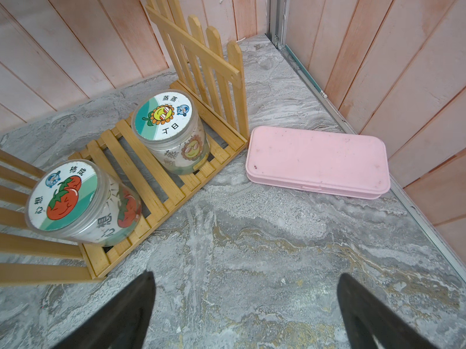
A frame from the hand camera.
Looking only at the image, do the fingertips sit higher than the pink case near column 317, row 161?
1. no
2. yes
1. no
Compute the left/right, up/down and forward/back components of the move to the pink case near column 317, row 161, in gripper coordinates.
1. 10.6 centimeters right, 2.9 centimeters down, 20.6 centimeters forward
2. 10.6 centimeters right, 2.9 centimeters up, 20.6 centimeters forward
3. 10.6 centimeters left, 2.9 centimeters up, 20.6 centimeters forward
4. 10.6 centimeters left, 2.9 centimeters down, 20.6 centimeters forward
1. 10.6 centimeters right, 2.9 centimeters down, 20.6 centimeters forward
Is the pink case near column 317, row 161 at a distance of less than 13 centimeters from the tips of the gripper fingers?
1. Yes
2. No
2. No
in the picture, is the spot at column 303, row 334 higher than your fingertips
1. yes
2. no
2. no
